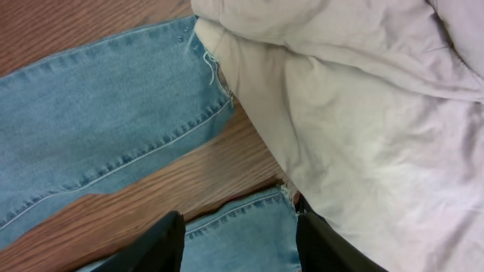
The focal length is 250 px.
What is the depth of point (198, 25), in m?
0.23
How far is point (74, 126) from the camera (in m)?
0.27
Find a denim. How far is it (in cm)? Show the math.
Position in the image: (111, 106)
Edge pixels: (58, 53), (124, 186)
Apparent size = √((124 − 58)² + (186 − 53)²) = 148 px
Physical size ≈ 15.7 cm
Depth = focal length × physical size ÷ apparent size = 250 × 15.7 ÷ 148 = 26.5 cm
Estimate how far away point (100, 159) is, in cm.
27.6
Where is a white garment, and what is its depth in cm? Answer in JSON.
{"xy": [355, 85], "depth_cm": 24.9}
